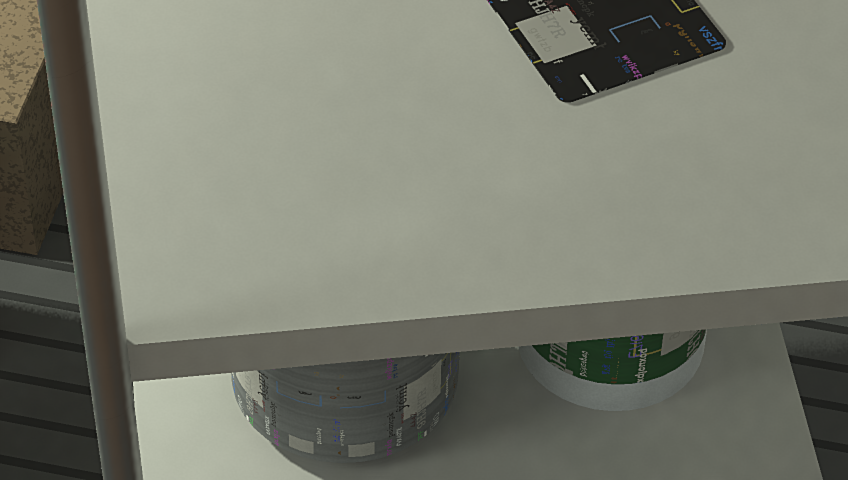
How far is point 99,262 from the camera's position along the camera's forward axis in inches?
24.96

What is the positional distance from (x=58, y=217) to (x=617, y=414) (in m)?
0.420

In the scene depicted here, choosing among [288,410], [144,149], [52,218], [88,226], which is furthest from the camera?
[52,218]

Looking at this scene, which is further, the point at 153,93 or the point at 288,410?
the point at 288,410

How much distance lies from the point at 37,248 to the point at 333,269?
21.76 inches

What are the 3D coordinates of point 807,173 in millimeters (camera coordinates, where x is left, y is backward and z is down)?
(-105, -709, -18)

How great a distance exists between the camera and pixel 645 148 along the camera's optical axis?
715 millimetres

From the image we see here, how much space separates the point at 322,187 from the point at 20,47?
0.506m

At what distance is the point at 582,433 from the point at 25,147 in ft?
1.236

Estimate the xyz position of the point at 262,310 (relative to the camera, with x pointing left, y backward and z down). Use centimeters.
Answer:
(4.2, -67.5, 1.8)

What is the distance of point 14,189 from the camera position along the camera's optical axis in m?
1.184

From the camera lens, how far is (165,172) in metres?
0.707

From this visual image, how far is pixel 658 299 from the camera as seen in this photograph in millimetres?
681

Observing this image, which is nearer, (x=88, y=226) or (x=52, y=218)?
(x=88, y=226)

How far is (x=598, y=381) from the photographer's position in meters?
0.888

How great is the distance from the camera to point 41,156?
119.6 centimetres

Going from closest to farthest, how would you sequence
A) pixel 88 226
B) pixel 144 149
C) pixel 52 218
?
pixel 88 226, pixel 144 149, pixel 52 218

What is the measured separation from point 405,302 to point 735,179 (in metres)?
0.100

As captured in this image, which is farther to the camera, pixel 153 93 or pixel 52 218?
pixel 52 218

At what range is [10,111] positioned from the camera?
1153 millimetres

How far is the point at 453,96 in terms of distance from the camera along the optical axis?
727 mm

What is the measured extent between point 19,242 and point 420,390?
40.0 cm

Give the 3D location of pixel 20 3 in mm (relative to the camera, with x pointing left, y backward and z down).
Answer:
(186, -1198, -109)
